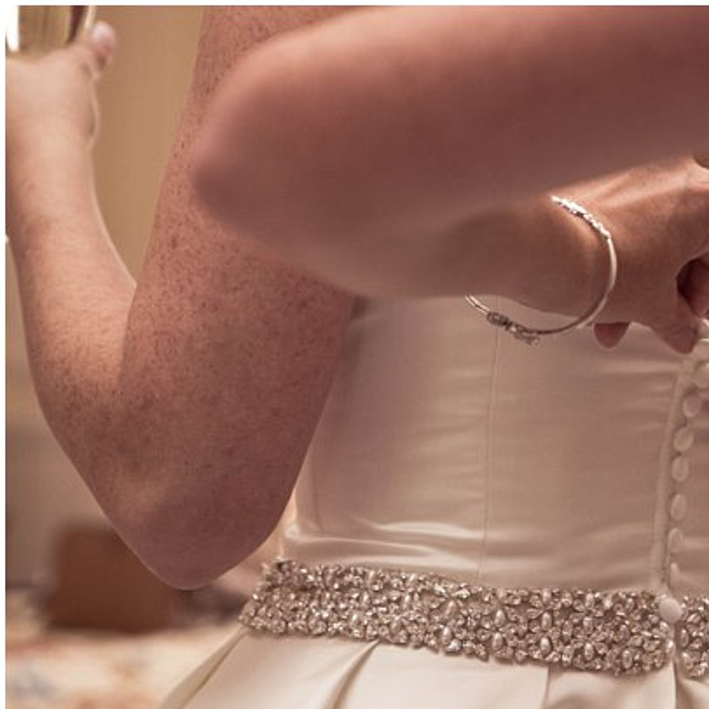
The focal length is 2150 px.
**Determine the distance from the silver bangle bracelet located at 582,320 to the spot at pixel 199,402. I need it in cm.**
20.6 cm.

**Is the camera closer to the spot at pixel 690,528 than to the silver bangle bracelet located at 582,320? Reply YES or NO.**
NO.

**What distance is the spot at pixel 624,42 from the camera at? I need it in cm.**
67.0 cm.

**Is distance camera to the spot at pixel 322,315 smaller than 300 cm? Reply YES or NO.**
YES.

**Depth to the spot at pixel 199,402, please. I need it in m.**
1.004 m.

